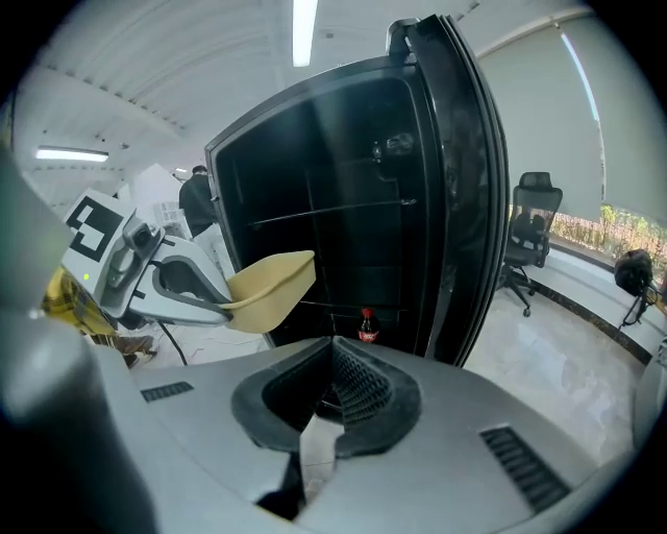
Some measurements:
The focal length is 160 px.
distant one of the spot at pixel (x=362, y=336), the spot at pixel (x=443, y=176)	spot at pixel (x=362, y=336)
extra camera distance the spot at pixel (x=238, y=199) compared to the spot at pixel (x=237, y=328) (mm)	110
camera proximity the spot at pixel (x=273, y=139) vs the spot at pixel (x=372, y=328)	spot at pixel (x=273, y=139)
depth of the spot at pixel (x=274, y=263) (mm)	282
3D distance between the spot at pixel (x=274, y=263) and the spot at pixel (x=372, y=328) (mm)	278
